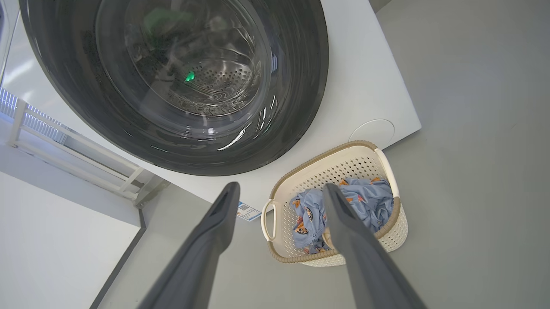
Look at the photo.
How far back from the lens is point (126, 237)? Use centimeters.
139 centimeters.

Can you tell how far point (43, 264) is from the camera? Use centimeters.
118 centimeters.

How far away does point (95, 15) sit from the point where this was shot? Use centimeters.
32 centimeters.

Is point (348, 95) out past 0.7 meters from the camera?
No.

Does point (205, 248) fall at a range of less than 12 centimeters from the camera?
Yes.

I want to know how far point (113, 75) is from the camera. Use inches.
15 inches.

